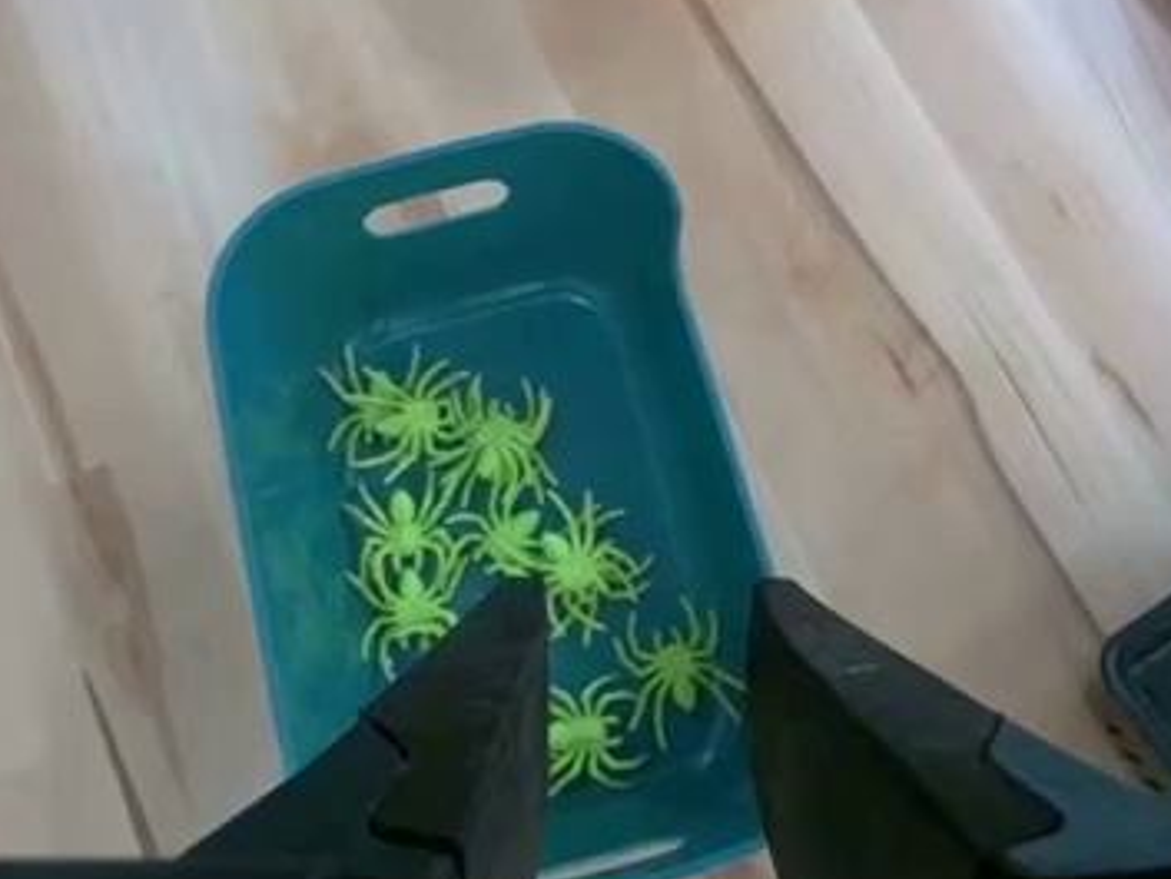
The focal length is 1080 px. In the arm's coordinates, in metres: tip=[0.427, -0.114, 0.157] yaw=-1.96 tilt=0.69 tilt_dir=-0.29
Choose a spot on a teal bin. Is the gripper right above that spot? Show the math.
Teal bin: pixel (522, 286)
Going straight down, the gripper lands at: (662, 740)
Error right in the image ≈ -0.033 m
Error up in the image ≈ 0.113 m
Image right, in the arm's axes = (cos(yaw), sin(yaw)) = (cos(-1.96), sin(-1.96)) = (-0.379, -0.925)
Image up, in the arm's axes = (-sin(yaw), cos(yaw)) = (0.925, -0.379)
Move = error right · image right + error up · image up = -0.033 · (-0.379, -0.925) + 0.113 · (0.925, -0.379) = (0.117, -0.012) m
New position = tip + move = (0.427, -0.114) + (0.117, -0.012) = (0.544, -0.126) m
Length of the move = √(0.117² + (-0.012)²) = 0.118 m
Lined up (within 0.02 m)? 0.118 ≥ 0.02, so no
